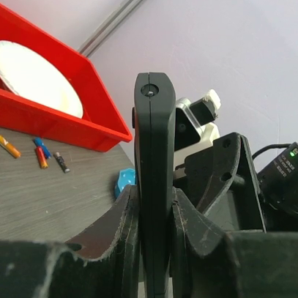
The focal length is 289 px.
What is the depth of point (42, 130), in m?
0.517
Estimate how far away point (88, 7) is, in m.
0.757
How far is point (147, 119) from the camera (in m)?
0.088
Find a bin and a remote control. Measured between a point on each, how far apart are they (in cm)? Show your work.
Bin: pixel (44, 114), depth ≈ 46.8 cm
Remote control: pixel (152, 128), depth ≈ 8.8 cm
Offset in the image plane ≈ 20.0 cm
Depth offset = 46.8 − 8.8 = 38.0 cm
Straight-line distance = √(offset in the image plane² + depth offset²) = √(20.0² + 38.0²) = 42.9 cm
